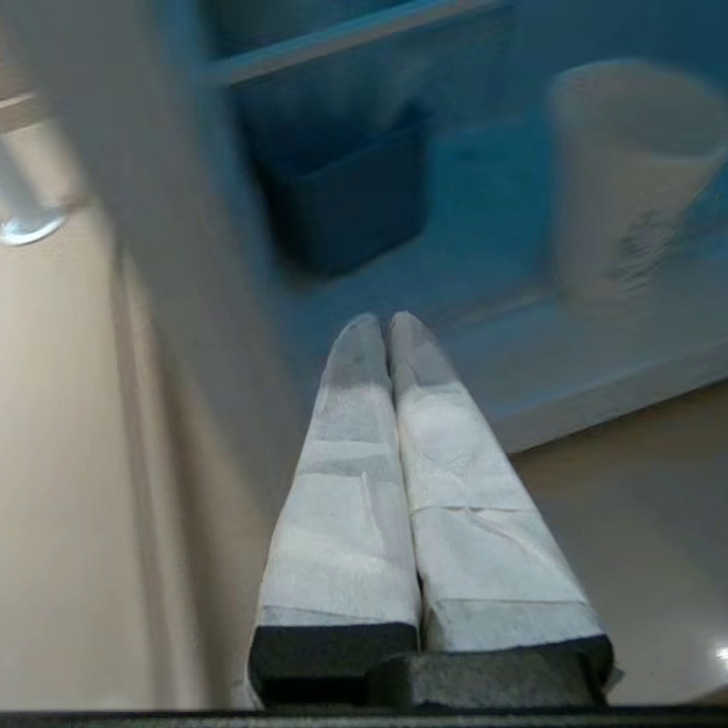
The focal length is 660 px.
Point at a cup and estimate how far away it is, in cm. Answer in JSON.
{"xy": [632, 182], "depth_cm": 27.8}
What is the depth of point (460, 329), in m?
0.363
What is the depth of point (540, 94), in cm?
44.7
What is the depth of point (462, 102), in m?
0.433
